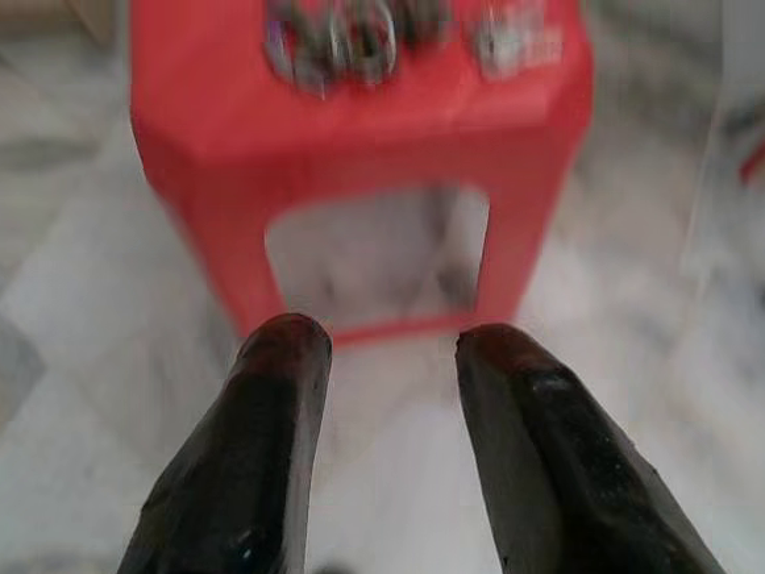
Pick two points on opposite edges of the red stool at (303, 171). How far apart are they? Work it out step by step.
True size ≈ 25.4 cm
Edges: (146, 171), (565, 171)
Size in pixels = 565 - 146 = 419 px
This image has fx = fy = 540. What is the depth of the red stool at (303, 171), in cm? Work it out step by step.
Distance = focal length * true size / size in pixels = 540 * 25.4 / 419 = 32.7 cm
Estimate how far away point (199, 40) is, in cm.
32.0
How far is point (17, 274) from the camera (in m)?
0.788
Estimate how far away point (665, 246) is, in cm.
77.6
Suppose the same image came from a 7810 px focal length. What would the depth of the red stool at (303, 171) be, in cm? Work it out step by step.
Distance = focal length * true size / size in pixels = 7810 * 25.4 / 419 = 473.4 cm
